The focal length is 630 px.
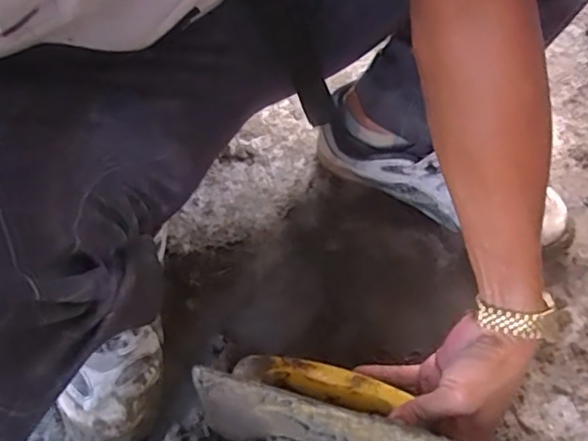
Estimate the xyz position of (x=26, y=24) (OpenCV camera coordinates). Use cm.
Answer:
(-11.7, -8.6, 27.6)

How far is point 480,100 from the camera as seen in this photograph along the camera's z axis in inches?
15.71

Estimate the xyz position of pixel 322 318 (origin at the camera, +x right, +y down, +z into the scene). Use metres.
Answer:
(0.027, 0.094, 0.595)

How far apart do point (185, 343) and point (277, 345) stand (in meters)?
0.092

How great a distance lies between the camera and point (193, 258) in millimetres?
641

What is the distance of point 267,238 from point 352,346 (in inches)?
5.88

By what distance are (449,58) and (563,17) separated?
0.321ft

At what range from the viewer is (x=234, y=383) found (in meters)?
0.464

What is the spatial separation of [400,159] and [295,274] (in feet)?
0.518

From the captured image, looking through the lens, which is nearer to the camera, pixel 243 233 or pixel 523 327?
pixel 523 327

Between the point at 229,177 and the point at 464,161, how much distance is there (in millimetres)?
332

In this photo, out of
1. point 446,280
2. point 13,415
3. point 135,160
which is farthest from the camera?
point 446,280

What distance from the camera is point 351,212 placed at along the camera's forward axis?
65.0 cm

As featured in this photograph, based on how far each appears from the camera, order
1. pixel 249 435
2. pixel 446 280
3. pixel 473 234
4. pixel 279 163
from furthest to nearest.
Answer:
pixel 279 163
pixel 446 280
pixel 249 435
pixel 473 234

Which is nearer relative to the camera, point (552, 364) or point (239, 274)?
point (552, 364)

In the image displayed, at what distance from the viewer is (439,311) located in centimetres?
59.7

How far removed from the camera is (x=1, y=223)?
213 millimetres

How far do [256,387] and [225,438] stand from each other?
12.0 centimetres

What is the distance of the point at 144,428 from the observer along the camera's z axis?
55.8 cm

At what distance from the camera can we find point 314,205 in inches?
26.13

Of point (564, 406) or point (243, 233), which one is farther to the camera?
point (243, 233)

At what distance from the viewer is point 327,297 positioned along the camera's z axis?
23.86 inches

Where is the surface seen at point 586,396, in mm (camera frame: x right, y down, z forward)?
(257, 155, 546)
